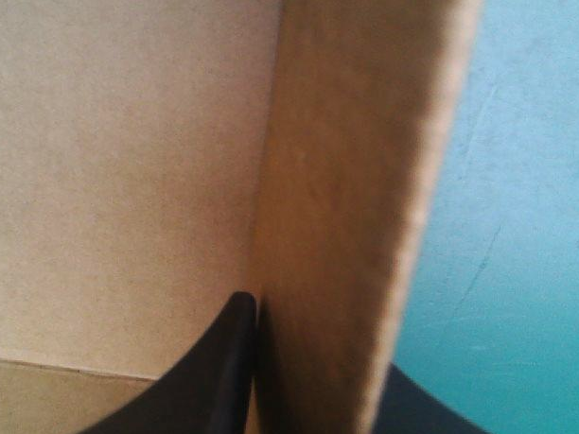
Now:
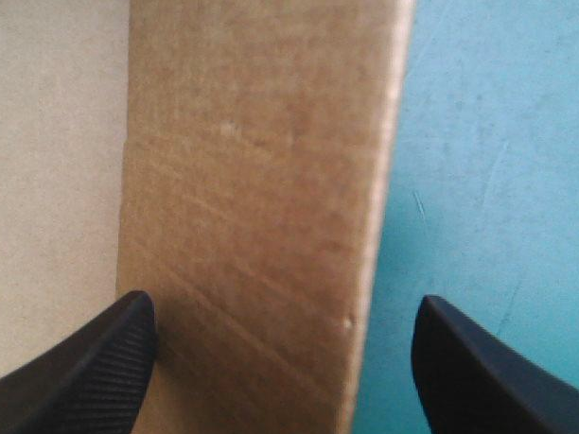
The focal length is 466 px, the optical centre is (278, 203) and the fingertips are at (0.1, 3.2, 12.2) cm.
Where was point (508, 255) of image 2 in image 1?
[489, 202]
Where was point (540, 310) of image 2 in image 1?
[517, 255]
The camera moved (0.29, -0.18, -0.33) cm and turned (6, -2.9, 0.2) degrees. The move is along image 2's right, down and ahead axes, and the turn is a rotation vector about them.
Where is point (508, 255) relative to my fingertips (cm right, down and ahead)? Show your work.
Same point in image 1: (489, 202)
Lens distortion: small, but the point shifts too little to triangulate reliably
Estimated depth ~ 17.3 cm
Right of the camera = (x - centre x) * depth / focal length = (508 - 278) * 17.3 / 466 = 8.5 cm
Down from the camera = (y - centre y) * depth / focal length = (255 - 203) * 17.3 / 466 = 1.9 cm
From the fingertips = (right, down, depth) - fingertips = (8.5, 1.9, 17.3) - (0.1, 3.2, 12.2) = (8.4, -1.3, 5.1) cm
Between the fingers? no
